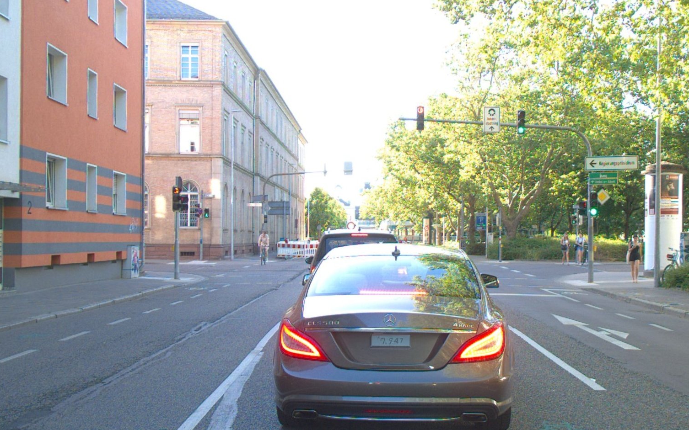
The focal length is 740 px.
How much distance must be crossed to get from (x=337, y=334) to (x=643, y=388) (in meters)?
4.10

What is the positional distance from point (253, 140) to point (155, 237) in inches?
566

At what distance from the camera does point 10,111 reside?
17.9m

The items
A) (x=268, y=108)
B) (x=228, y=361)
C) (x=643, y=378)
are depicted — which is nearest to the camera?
(x=643, y=378)

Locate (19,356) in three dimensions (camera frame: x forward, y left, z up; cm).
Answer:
(985, 422, -176)

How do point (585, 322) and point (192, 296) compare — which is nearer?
point (585, 322)

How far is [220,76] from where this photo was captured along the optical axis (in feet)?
147

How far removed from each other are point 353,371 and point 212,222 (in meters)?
40.5

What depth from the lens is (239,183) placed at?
50521mm

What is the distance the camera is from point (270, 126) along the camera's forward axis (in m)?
64.3

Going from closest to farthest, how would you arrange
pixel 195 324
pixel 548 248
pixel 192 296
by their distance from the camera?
pixel 195 324 → pixel 192 296 → pixel 548 248

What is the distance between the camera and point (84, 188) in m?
22.2

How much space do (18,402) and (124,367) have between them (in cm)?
191

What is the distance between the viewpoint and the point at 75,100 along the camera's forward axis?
21.6 meters

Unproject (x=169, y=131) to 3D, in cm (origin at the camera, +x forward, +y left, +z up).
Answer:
(4491, 1041, 475)

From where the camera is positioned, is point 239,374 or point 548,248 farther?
point 548,248

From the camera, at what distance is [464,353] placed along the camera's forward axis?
15.5ft

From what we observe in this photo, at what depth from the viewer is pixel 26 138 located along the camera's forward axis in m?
18.5

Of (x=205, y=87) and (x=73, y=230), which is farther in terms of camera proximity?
(x=205, y=87)

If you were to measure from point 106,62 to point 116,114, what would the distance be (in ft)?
7.88

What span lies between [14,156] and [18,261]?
2.41m

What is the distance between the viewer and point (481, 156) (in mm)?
50838

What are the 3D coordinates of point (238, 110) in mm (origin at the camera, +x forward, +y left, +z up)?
(50591, 7135, 6723)
